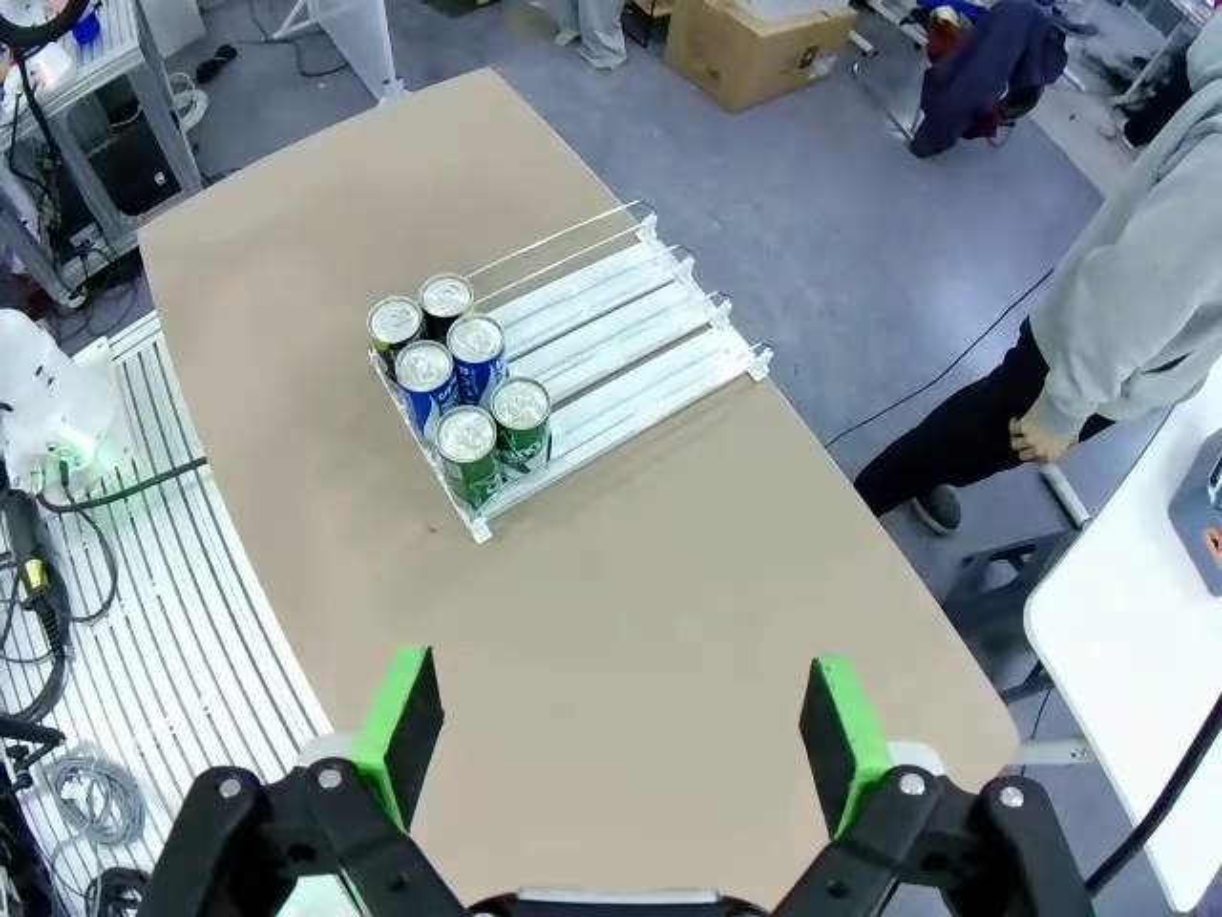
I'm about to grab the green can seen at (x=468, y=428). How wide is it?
4.7 centimetres or so.

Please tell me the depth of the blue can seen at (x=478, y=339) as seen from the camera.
Depth: 59.6 centimetres.

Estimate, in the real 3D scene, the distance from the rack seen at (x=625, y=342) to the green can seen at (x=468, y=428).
26.7 centimetres

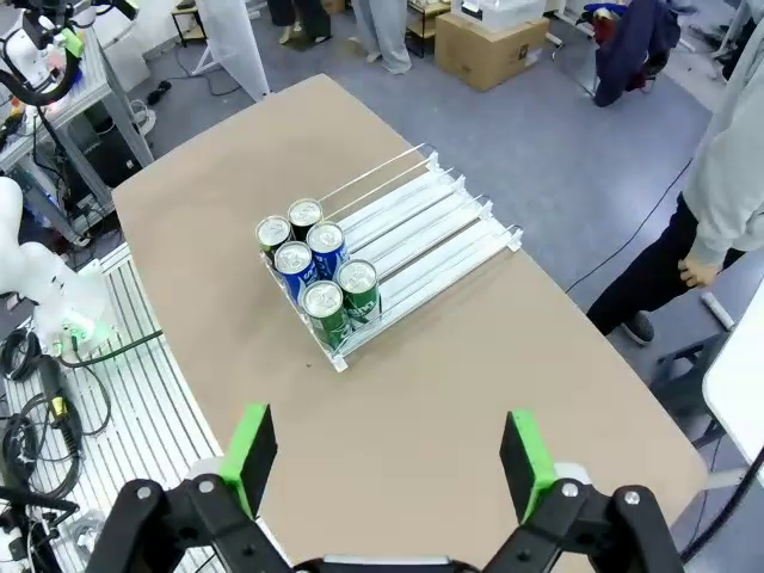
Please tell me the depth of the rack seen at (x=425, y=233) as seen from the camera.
Depth: 73.7 centimetres.

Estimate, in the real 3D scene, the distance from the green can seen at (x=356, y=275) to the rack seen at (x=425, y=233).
22.9 centimetres

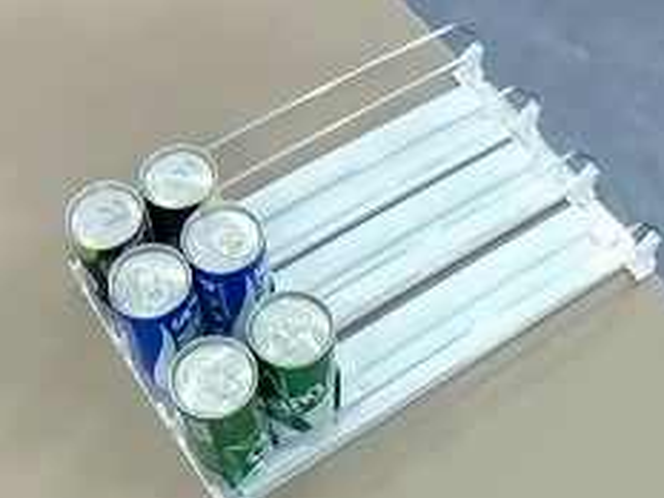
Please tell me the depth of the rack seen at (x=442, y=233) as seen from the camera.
Depth: 78.9 centimetres.

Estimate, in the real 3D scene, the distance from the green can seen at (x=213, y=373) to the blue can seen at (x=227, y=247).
8.4 centimetres

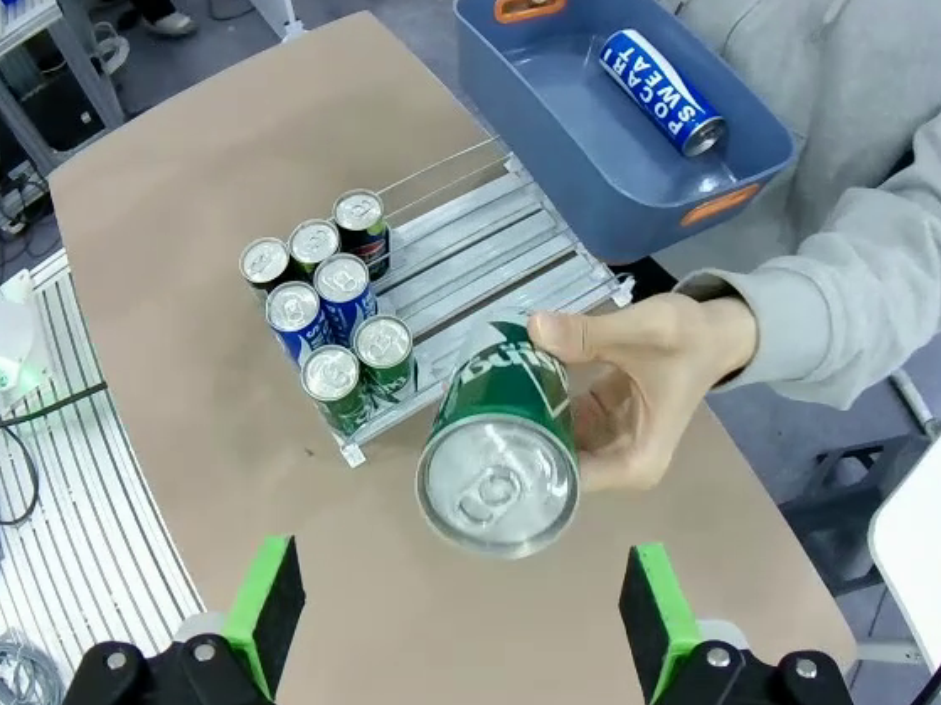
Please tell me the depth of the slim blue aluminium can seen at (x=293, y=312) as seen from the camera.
Depth: 53.7 centimetres.

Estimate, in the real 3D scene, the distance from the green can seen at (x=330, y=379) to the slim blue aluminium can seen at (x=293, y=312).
7.5 centimetres

